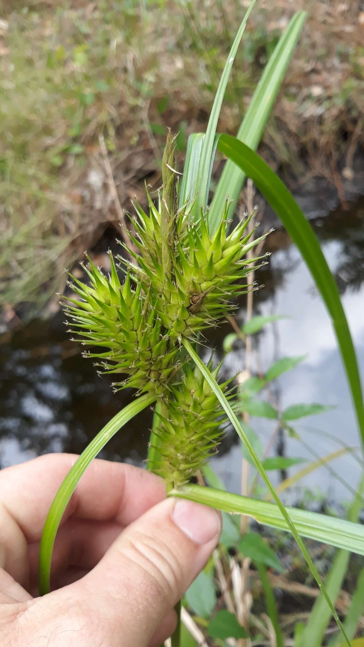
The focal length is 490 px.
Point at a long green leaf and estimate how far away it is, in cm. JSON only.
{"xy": [257, 116], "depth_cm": 15.0}
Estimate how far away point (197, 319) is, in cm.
10.6
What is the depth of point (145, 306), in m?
0.107
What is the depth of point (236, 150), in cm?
11.9
